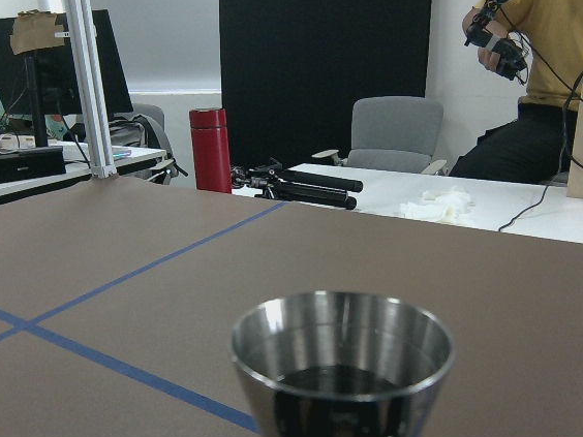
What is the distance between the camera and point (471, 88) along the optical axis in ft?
7.488

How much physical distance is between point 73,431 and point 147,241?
31.8cm

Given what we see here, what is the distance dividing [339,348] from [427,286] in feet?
0.754

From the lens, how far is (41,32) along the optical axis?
1.520 metres

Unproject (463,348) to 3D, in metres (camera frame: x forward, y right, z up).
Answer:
(0.341, 0.123, -0.093)

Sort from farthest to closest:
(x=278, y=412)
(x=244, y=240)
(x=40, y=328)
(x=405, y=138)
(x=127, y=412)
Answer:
(x=405, y=138)
(x=244, y=240)
(x=40, y=328)
(x=127, y=412)
(x=278, y=412)

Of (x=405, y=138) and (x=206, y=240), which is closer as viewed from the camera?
(x=206, y=240)

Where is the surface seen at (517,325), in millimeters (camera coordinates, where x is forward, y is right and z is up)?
(367, 174, -83)

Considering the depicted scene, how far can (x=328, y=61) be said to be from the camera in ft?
8.117

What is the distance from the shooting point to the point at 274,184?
94.2cm

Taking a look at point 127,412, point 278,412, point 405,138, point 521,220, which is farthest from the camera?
point 405,138

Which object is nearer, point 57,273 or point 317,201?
point 57,273

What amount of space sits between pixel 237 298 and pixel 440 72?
85.98 inches

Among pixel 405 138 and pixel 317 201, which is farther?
pixel 405 138

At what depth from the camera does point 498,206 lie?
3.313 feet

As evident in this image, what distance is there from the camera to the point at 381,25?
7.576 feet

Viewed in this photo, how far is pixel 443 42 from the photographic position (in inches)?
89.72

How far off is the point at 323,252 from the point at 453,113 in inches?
80.83

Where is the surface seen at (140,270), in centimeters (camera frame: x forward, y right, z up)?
(49.4, -15.6, -5.3)

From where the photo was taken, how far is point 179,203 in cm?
72.6

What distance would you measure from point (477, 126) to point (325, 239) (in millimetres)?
2006

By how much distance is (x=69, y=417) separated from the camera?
0.942ft

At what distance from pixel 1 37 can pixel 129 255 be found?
149.0 centimetres
